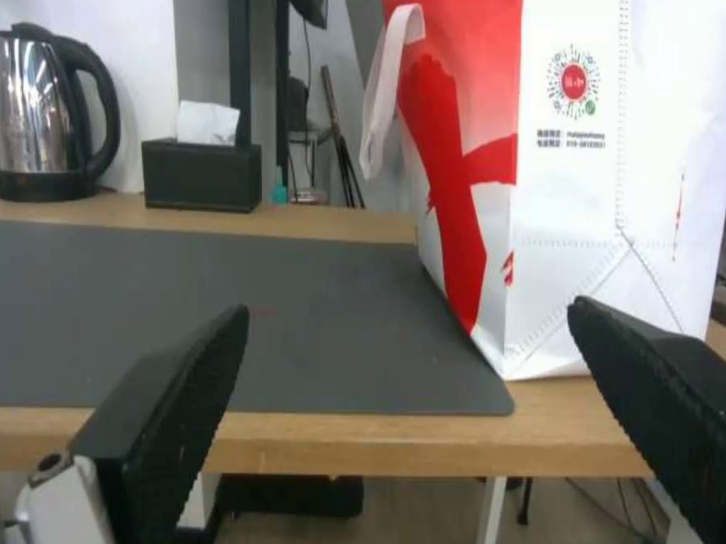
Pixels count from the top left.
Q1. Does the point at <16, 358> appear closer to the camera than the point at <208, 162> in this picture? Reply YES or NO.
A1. YES

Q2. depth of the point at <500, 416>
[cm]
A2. That's 29.7 centimetres.

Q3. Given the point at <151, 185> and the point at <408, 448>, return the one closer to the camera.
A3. The point at <408, 448>, I think.

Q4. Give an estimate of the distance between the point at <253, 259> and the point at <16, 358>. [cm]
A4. 27.7 centimetres

